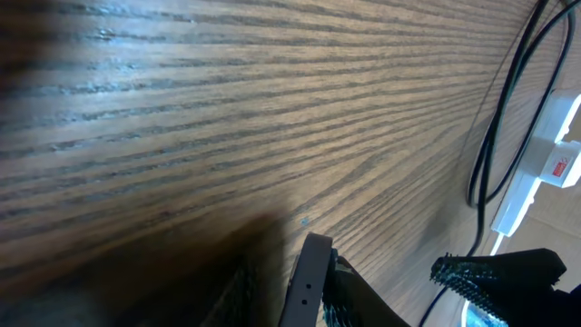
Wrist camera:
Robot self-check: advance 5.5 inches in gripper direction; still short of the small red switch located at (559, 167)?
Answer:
yes
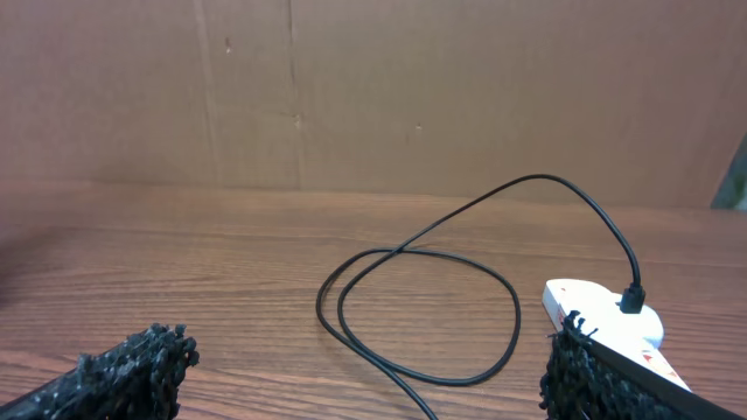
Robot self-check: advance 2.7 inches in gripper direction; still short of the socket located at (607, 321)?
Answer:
yes
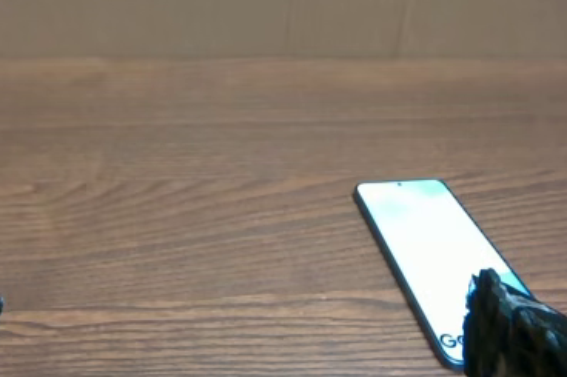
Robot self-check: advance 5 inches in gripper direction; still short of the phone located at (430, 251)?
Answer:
yes
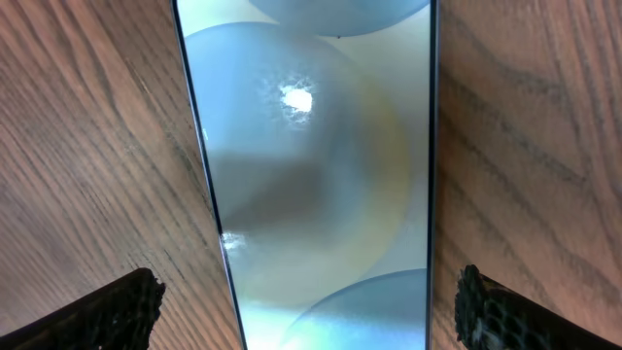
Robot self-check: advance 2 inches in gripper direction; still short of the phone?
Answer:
no
